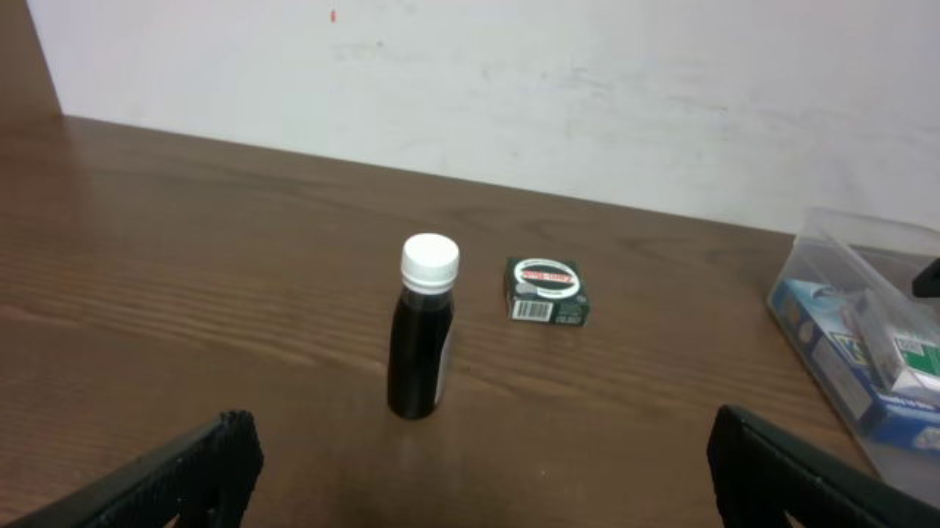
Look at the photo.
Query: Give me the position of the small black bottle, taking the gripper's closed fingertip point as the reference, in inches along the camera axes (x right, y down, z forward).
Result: (-1.0, -0.1, 6.4)
